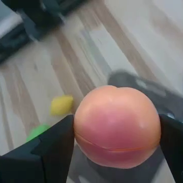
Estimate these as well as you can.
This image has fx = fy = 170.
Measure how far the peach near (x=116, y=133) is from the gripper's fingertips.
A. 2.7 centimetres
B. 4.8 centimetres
A.
